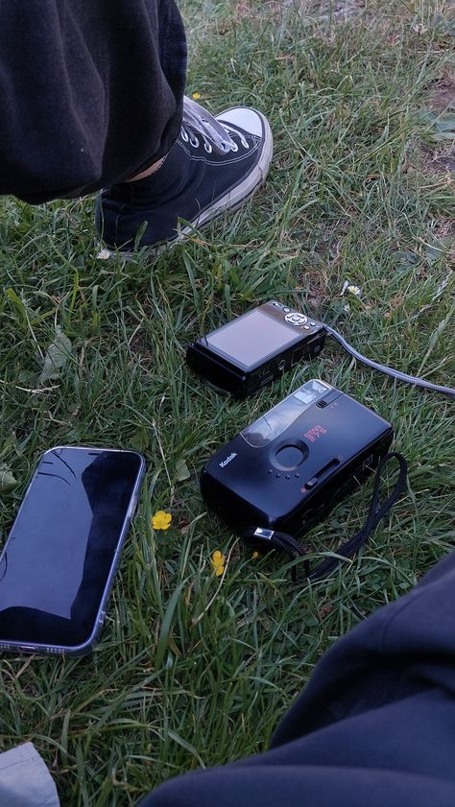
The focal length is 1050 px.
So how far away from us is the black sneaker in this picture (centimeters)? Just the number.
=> 87.6
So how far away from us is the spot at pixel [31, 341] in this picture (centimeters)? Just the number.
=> 78.3
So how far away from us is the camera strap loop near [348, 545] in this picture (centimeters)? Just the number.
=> 67.3
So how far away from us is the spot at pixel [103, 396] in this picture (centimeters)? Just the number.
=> 76.0
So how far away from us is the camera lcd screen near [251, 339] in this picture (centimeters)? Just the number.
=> 76.6
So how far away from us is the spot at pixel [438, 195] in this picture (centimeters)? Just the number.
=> 91.2
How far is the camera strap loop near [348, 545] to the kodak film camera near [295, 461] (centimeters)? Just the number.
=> 6.4
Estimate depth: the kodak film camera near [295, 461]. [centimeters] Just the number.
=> 68.2
